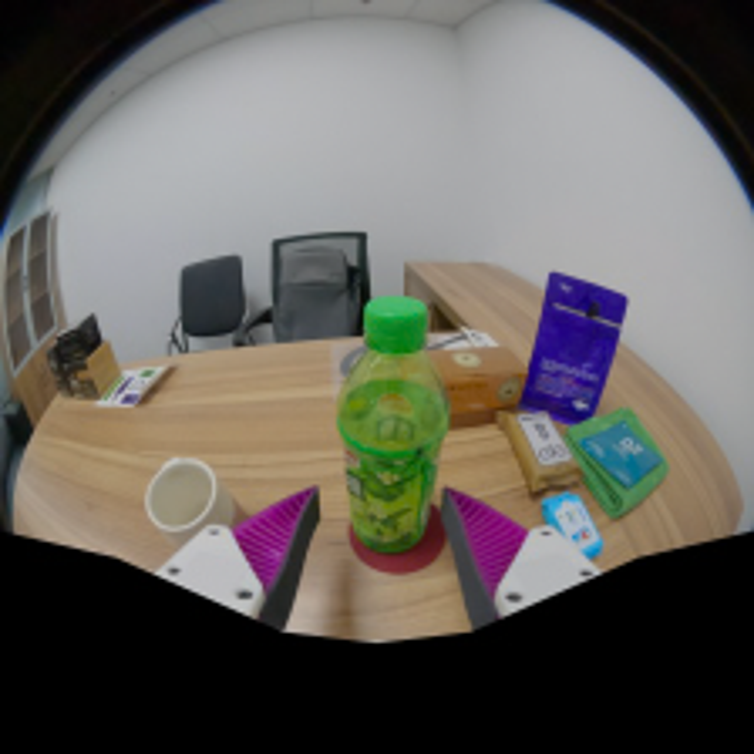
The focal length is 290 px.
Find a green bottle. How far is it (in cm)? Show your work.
Pixel: (392, 462)
Edges: (338, 425), (446, 425)
Size in the image = 446 - 338 = 108 px
Actual size ≈ 5.7 cm
Distance = focal length * actual size / size in the image = 290 * 5.7 / 108 = 15.3 cm
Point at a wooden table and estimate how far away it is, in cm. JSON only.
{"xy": [254, 422], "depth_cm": 36.4}
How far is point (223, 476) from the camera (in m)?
0.284
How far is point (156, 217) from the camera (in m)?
1.133
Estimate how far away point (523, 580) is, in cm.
6.2
